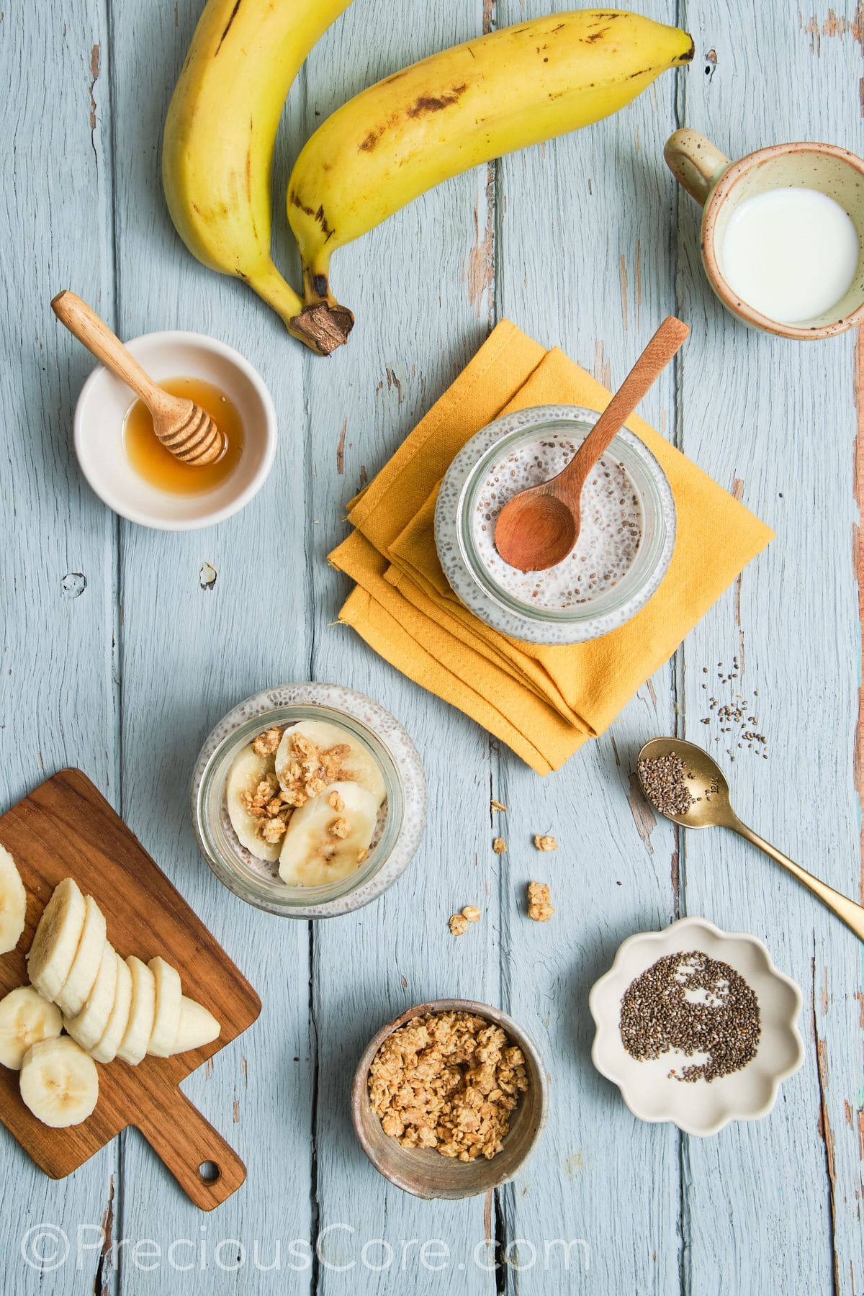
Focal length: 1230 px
The physical width of the ripe yellow banana at pixel (463, 122) comes out to 43 mm.
The glass jar at pixel (469, 510) is roughly 87 mm across.
The camera depth at the small stoneware bowl at pixel (656, 1076) is 496 mm.
